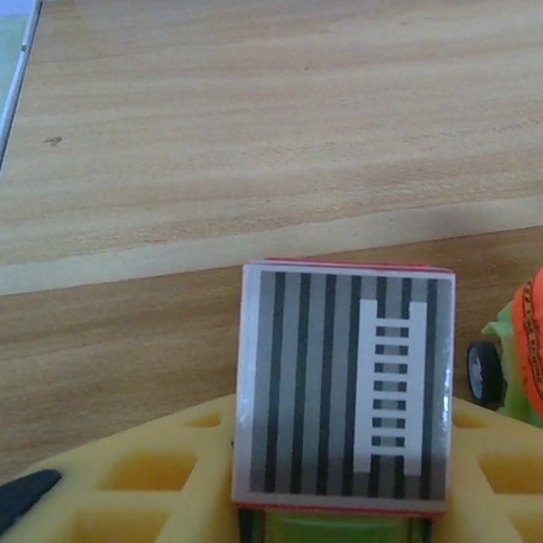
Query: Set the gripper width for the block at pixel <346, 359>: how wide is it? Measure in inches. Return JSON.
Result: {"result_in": 1.0}
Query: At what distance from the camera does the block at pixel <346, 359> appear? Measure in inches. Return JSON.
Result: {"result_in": 2.4}
